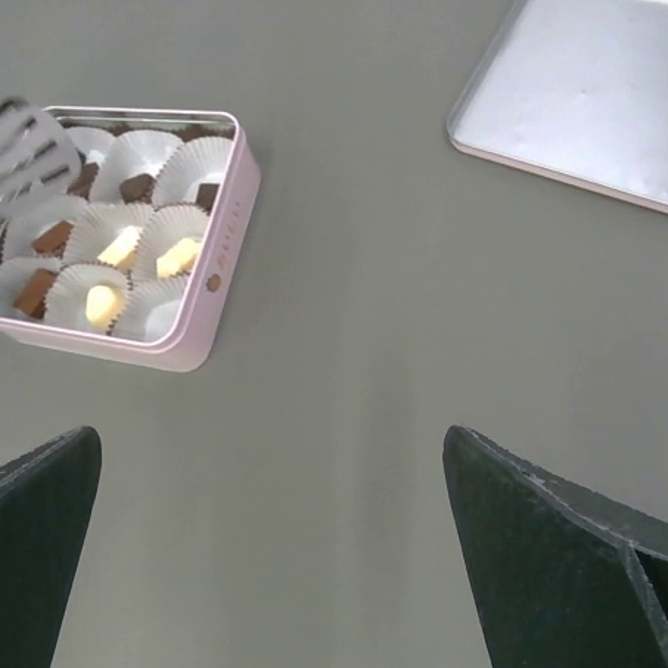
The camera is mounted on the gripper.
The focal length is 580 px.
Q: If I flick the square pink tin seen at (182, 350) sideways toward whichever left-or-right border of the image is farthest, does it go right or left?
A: right
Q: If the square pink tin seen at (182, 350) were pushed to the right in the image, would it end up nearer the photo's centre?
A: yes
